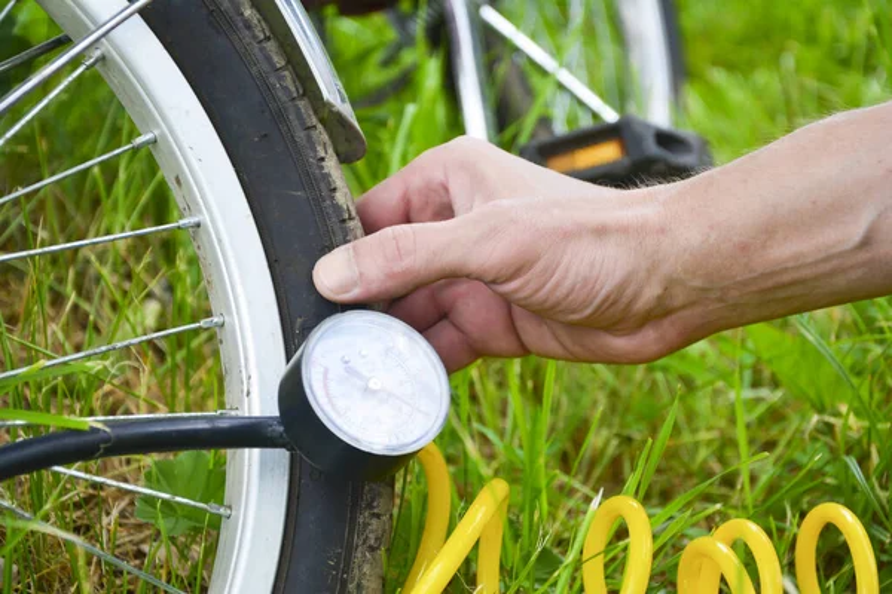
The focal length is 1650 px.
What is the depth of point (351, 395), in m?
0.61
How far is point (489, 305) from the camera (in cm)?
74.1
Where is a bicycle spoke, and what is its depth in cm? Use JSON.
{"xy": [146, 492], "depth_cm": 63.5}
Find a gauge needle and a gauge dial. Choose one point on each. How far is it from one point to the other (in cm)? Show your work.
Gauge needle: pixel (381, 391), depth ≈ 62.3 cm
Gauge dial: pixel (375, 383), depth ≈ 62.3 cm
Offset across the image ≈ 0.4 cm
Depth offset = 62.3 − 62.3 = 0.0 cm
Total distance = √(offset across the image² + depth offset²) = √(0.4² + 0.0²) = 0.4 cm
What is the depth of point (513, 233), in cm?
65.6
